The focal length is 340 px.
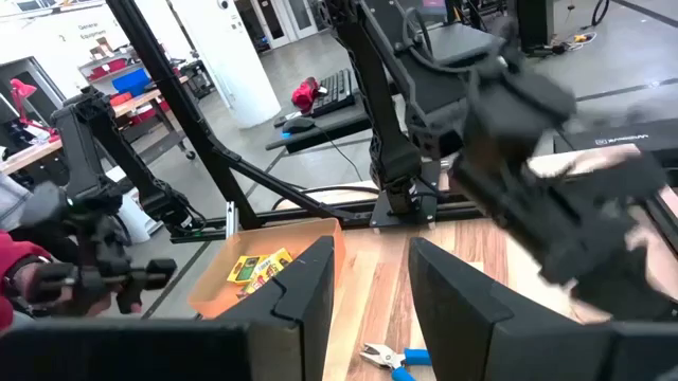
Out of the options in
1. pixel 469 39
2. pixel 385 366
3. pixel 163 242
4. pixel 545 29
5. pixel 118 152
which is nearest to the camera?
pixel 385 366

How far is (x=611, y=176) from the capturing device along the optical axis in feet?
0.872

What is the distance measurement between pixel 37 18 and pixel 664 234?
6076 mm

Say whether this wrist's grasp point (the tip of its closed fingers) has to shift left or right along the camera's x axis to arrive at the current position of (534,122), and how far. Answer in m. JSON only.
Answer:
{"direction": "right", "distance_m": 0.122}

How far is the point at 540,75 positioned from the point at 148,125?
410.5 cm

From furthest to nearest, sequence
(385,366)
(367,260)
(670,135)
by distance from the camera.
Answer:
(670,135)
(367,260)
(385,366)

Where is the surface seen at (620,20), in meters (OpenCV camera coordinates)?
(2.942, -1.778, 3.547)

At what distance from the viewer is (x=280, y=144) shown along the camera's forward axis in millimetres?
1127

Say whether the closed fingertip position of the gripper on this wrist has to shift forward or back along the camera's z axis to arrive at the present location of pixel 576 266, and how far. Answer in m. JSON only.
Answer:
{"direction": "forward", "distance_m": 0.118}

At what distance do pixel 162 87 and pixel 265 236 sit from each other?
345 millimetres

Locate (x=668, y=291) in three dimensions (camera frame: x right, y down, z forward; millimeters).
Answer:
(387, 118, 399)

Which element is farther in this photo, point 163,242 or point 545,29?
point 545,29

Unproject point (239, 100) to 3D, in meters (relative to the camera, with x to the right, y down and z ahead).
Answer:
(-1.220, -1.125, 4.236)

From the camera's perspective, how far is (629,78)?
8.337 ft

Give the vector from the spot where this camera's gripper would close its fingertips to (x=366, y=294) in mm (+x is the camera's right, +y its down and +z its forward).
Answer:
(34, 149, 445)

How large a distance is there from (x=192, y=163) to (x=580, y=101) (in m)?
3.605

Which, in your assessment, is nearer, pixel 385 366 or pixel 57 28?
pixel 385 366

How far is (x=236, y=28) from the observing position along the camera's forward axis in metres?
3.933

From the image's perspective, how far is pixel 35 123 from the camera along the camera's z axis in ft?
9.125

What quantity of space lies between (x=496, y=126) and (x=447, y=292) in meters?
0.193

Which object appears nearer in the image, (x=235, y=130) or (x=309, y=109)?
(x=309, y=109)

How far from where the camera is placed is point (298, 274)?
0.077 m

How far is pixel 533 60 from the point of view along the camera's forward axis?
3475 millimetres

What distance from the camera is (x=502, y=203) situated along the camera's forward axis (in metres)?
0.285

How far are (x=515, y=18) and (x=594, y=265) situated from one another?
398.8 centimetres

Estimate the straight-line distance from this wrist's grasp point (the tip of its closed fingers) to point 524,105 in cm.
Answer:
19.3

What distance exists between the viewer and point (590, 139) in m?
1.728
